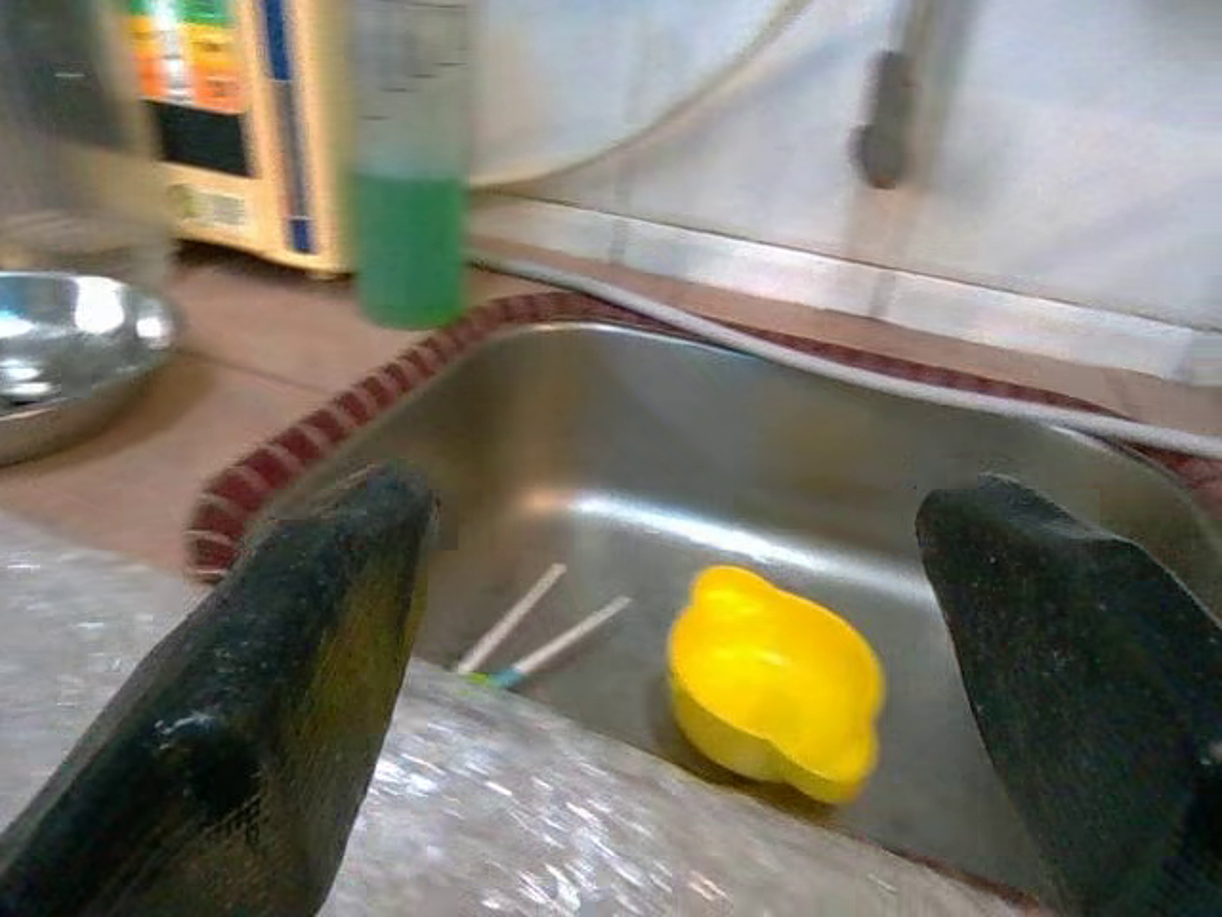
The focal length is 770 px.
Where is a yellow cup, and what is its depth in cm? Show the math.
Location: (776, 679)
Edge pixels: (669, 635), (879, 740)
Size in pixels = √((879 - 669)² + (740 - 635)²) = 235 px
True size ≈ 11.1 cm
Distance = focal length × true size / size in pixels = 770 × 11.1 / 235 = 36.4 cm
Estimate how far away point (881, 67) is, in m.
0.406
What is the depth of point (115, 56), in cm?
39.0
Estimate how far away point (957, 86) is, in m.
0.452
